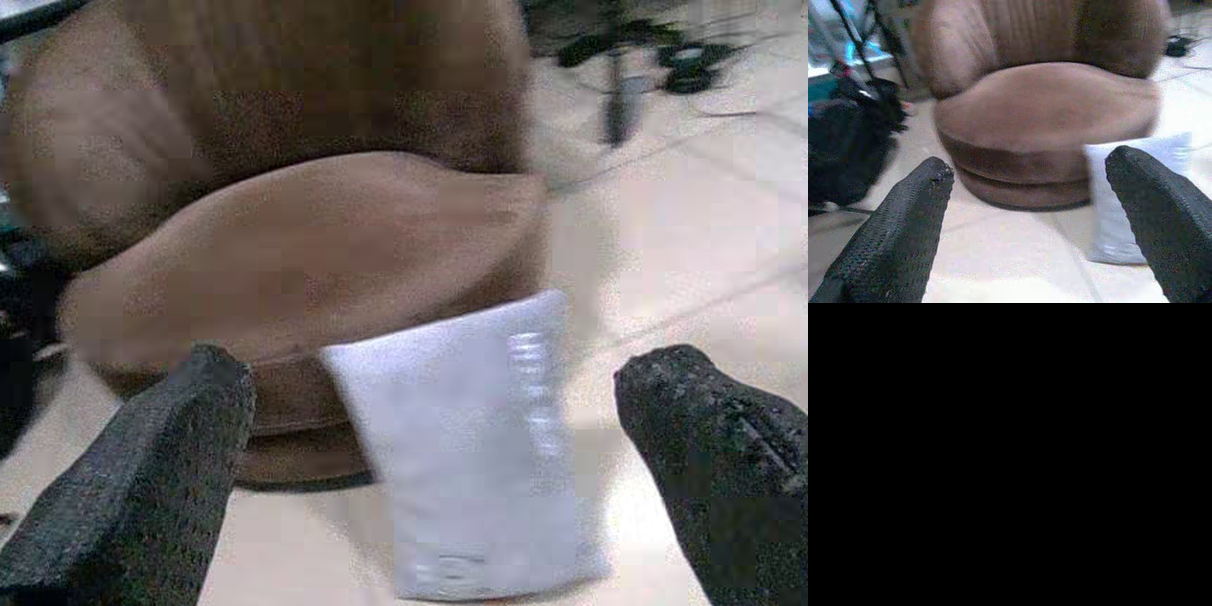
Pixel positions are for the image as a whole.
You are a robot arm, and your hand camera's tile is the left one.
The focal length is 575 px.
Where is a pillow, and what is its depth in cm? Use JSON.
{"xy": [474, 447], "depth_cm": 65.9}
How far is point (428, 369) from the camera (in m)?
0.661
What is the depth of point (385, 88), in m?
0.955
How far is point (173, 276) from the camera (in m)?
0.829
